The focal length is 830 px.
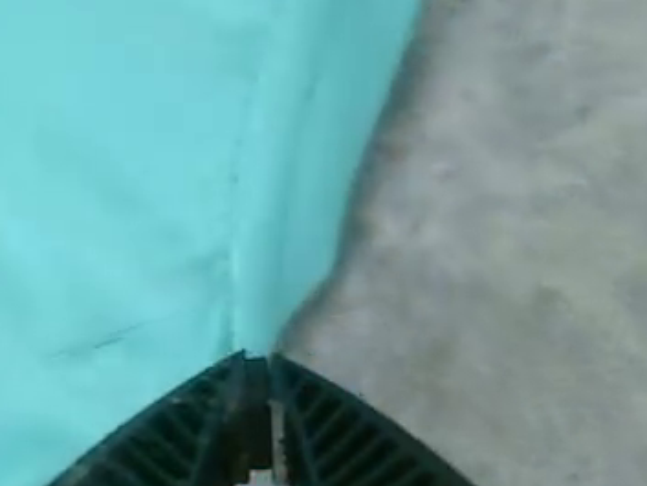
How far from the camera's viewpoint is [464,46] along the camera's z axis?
0.140m

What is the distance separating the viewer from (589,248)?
0.153 meters

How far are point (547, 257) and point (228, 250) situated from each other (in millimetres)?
58

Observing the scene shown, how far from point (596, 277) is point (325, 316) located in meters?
0.051

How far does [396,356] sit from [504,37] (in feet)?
0.197

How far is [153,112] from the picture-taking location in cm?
13.5

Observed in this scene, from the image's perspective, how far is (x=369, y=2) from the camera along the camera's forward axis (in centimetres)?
13.2

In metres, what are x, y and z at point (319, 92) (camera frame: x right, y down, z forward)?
(-0.001, -0.024, 0.135)

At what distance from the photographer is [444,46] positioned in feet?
0.457

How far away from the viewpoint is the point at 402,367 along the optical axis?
0.157 m

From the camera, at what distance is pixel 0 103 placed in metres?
0.134

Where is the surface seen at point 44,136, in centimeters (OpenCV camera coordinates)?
(-4.5, -1.7, 13.5)

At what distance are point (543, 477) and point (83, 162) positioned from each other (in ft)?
0.354

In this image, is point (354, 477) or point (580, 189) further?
point (580, 189)

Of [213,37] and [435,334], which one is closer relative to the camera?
[213,37]

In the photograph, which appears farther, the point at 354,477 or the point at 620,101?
the point at 620,101

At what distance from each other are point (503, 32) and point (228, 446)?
80 millimetres

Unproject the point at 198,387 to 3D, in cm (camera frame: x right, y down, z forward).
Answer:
(-1.8, 2.1, 12.1)

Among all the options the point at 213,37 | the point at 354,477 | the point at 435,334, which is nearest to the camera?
the point at 354,477

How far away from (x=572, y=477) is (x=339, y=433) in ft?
0.254

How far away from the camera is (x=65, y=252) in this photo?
14.0 cm

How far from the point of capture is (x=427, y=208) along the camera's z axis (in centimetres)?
14.8

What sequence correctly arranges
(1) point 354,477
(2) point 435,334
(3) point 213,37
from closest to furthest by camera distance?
(1) point 354,477 → (3) point 213,37 → (2) point 435,334
